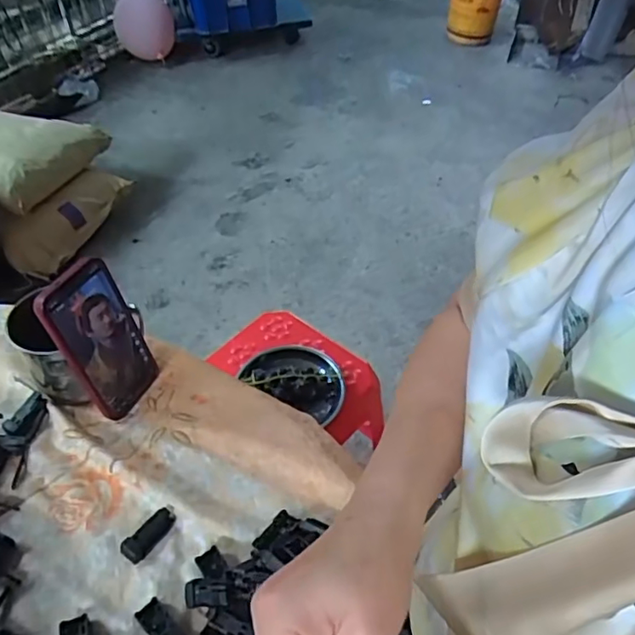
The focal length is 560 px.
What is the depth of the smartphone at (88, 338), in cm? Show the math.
Edges: (61, 274), (142, 397)
Actual size across the view ≈ 14.0 cm
Size in pixels = √((142 - 61)² + (397 - 274)²) = 147 px
Depth = focal length × actual size / size in pixels = 560 × 14.0 / 147 = 53.3 cm
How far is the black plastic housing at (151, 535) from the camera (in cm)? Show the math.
Edges: (125, 557), (174, 513)
Actual size across the view ≈ 5.7 cm
Size in pixels = √((174 - 125)² + (557 - 513)²) = 66 px
Depth = focal length × actual size / size in pixels = 560 × 5.7 / 66 = 48.4 cm
